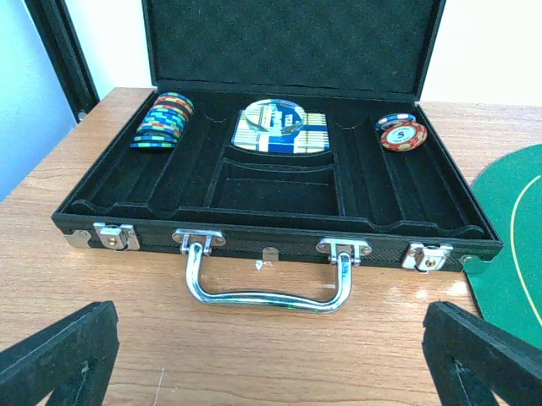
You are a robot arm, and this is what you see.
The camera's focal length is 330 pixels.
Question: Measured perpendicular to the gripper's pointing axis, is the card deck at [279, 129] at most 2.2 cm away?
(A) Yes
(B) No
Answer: A

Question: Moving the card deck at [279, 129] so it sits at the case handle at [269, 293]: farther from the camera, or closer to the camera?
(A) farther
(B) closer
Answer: B

